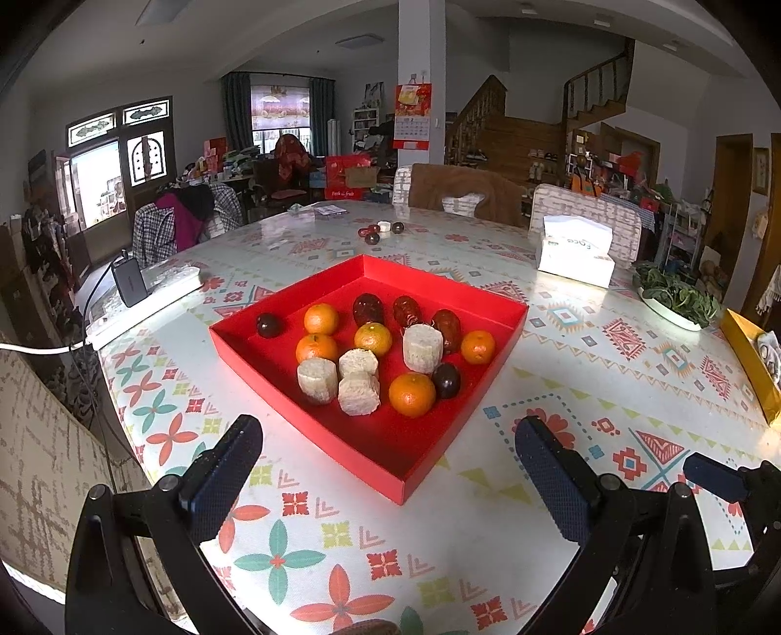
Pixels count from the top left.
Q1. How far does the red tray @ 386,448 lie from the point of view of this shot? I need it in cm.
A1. I'd estimate 19.3 centimetres.

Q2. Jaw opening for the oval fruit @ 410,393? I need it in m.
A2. I'd estimate 0.033 metres.

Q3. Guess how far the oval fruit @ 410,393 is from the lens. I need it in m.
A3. I'd estimate 0.204 metres.

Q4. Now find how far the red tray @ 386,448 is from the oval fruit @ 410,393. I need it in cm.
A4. Looks like 4.2 centimetres.

